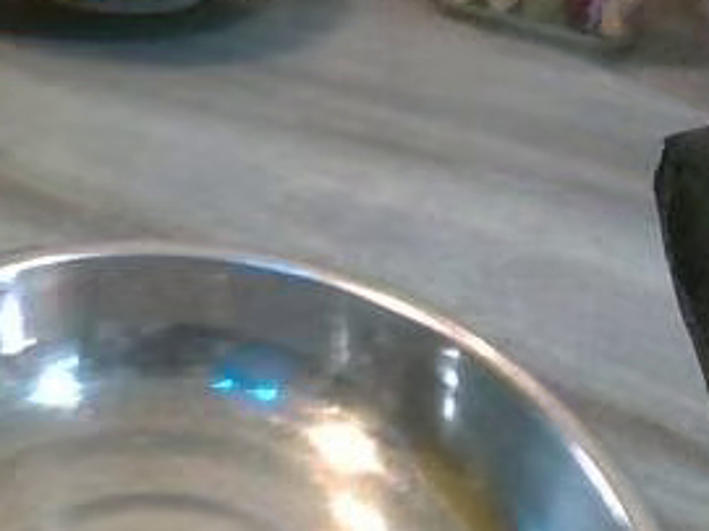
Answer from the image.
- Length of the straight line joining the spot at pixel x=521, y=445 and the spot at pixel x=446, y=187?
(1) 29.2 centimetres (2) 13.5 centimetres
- 2
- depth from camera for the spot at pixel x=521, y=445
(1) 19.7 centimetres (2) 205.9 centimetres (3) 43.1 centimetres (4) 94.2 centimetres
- 1
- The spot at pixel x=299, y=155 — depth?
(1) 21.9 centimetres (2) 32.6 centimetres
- 2
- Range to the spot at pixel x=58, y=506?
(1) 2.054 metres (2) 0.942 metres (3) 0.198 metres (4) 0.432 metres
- 3
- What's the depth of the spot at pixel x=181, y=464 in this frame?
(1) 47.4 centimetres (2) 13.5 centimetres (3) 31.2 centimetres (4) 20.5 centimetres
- 4
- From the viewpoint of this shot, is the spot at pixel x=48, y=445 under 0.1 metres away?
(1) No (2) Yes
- 1
